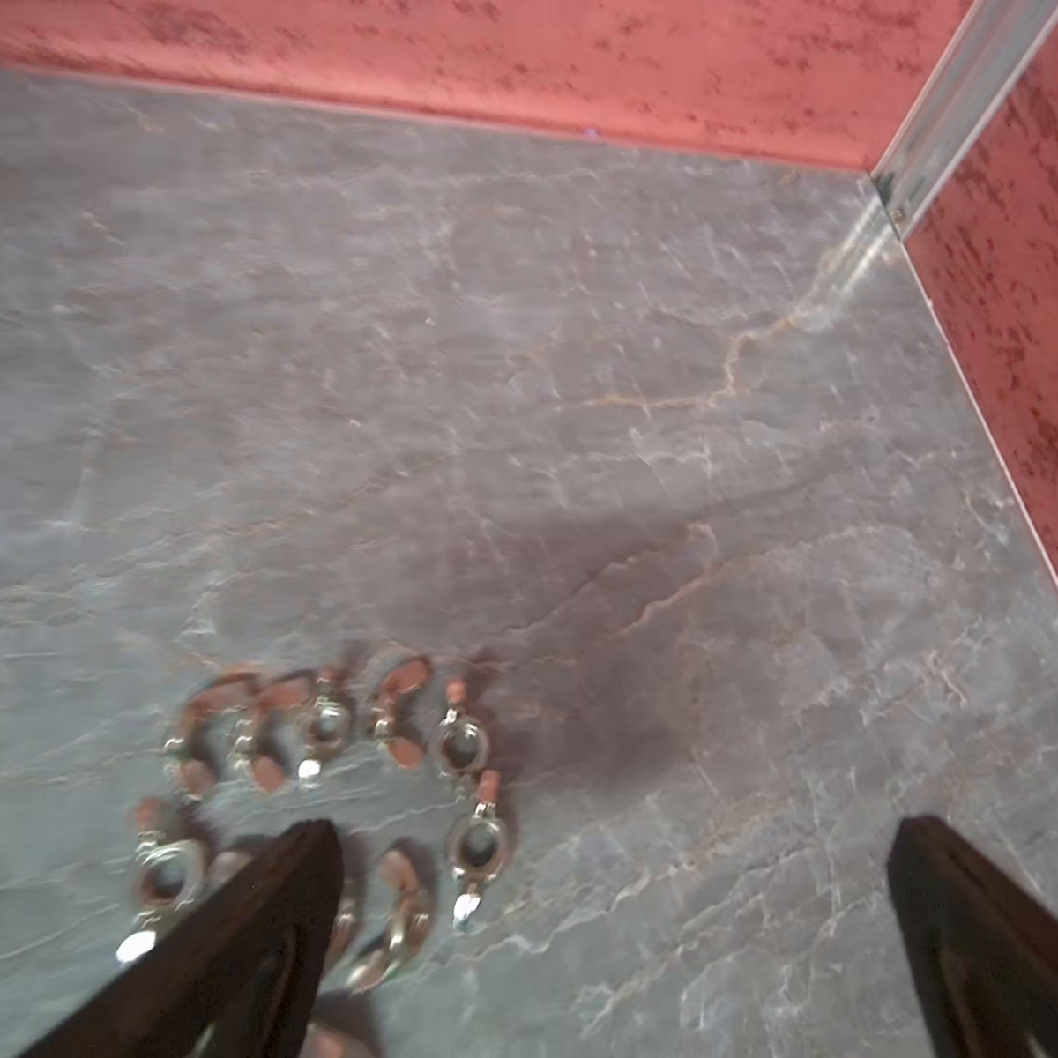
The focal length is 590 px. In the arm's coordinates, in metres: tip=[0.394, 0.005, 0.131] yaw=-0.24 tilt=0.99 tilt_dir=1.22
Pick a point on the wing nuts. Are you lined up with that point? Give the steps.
Wing nuts: at (329, 722)
Spot straight below the gripper: (550, 872)
Offset right in the image: about -0.078 m
Offset up in the image: about 0.041 m
Image right, in the arm's axes = (cos(yaw), sin(yaw)) = (cos(-0.24), sin(-0.24)) = (0.971, -0.238)
Image up, in the arm's axes = (-sin(yaw), cos(yaw)) = (0.238, 0.971)
Move = offset right * image right + offset up * image up = -0.078 * (0.971, -0.238) + 0.041 * (0.238, 0.971) = (-0.066, 0.058) m
New position = tip + move = (0.394, 0.005) + (-0.066, 0.058) = (0.328, 0.063) m
Length of the move = sqrt((-0.066)^2 + 0.058^2) = 0.088 m
Lined up (within 0.02 m)? 0.088 >= 0.02, so no
